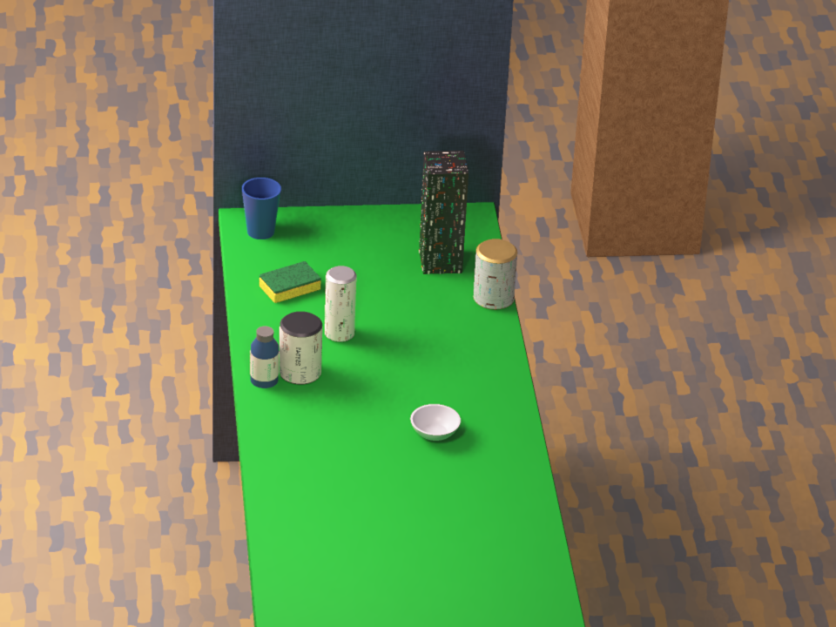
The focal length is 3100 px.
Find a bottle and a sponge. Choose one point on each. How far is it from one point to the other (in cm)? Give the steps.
Bottle: pixel (264, 359), depth: about 535.1 cm
Sponge: pixel (290, 281), depth: about 560.2 cm
Offset in the image plane: about 14.1 cm
Depth offset = 560.2 - 535.1 = 25.1 cm
Distance = sqrt(offset in the image plane^2 + depth offset^2) = sqrt(14.1^2 + 25.1^2) = 28.8 cm
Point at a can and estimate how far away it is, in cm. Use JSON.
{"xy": [340, 304], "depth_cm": 545.1}
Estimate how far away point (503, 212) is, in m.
6.944
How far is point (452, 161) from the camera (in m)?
5.588
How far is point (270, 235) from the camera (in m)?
5.755
